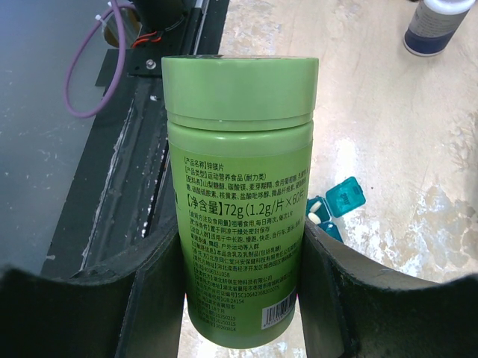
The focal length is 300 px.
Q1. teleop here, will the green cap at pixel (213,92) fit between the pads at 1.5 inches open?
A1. Yes.

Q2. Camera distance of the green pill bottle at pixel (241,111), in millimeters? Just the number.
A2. 76

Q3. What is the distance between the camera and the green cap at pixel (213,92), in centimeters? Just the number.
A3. 7.5

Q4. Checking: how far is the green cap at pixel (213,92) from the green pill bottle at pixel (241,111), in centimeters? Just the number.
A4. 0.9

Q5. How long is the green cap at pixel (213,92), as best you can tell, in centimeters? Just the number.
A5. 4.4

